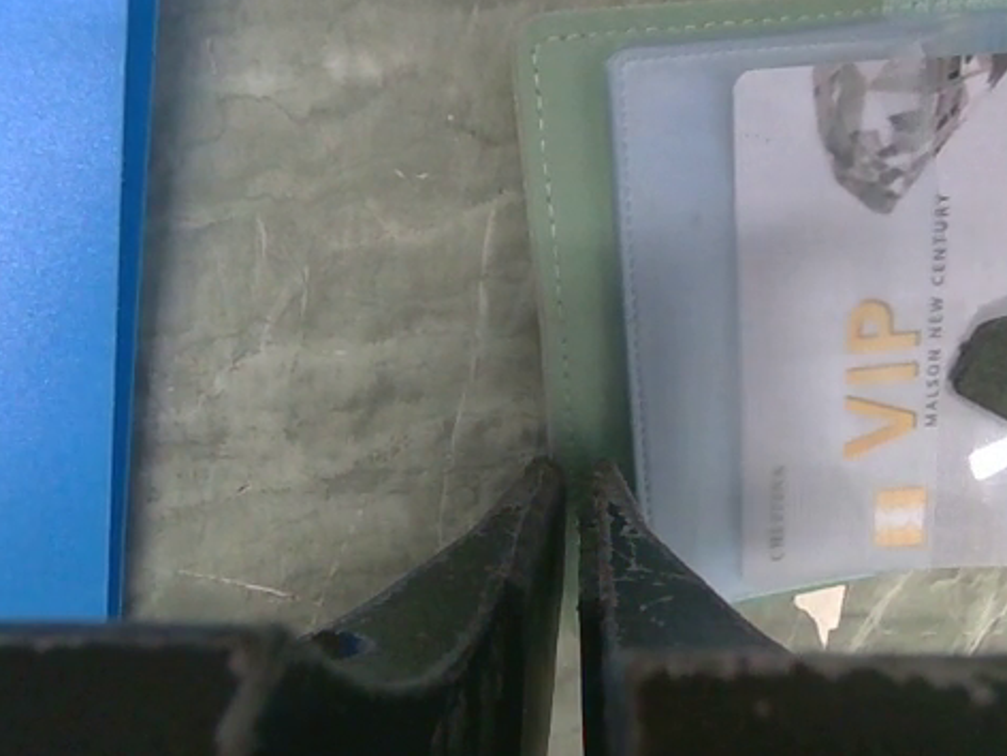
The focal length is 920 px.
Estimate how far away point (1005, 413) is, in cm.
14.8
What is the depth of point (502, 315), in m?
0.14
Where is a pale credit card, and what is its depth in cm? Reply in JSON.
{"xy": [909, 154], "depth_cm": 14.2}
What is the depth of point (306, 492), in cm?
14.2
